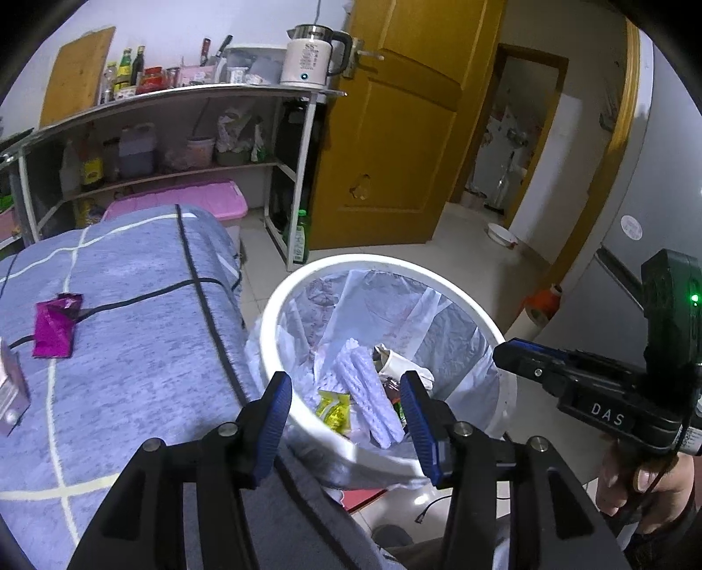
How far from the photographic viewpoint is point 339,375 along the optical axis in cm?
27.5

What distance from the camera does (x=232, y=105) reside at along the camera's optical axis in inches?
27.46

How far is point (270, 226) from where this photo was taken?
1.240m

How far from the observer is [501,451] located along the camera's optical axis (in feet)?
0.208

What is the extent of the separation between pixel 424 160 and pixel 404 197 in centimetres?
22.6

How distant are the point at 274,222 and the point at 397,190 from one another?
626 mm

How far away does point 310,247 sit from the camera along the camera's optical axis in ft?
4.000

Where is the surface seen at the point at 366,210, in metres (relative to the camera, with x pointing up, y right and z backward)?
(0.455, 0.087, -1.225)

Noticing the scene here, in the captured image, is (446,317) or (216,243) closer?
(446,317)

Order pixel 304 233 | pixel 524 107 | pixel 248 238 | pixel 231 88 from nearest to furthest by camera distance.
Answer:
pixel 231 88, pixel 304 233, pixel 248 238, pixel 524 107

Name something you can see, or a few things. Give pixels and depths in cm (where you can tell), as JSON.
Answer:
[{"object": "pink-lidded box", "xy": [184, 202]}, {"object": "magenta wrapper", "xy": [55, 327]}, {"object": "yellow door", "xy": [395, 132], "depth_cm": 98.8}, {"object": "yellow wrapper", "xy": [334, 408], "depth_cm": 24.2}, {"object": "metal shelf", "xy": [191, 91]}, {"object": "white kettle", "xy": [307, 57]}]

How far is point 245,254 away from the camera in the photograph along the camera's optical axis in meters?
1.144

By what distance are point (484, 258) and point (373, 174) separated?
1058 mm

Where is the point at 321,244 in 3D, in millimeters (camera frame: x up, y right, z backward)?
(288, -123, -1235)

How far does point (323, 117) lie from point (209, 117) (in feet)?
1.667

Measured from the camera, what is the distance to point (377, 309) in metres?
0.339

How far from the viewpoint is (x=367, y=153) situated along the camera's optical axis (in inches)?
40.03

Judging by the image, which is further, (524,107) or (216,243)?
(524,107)
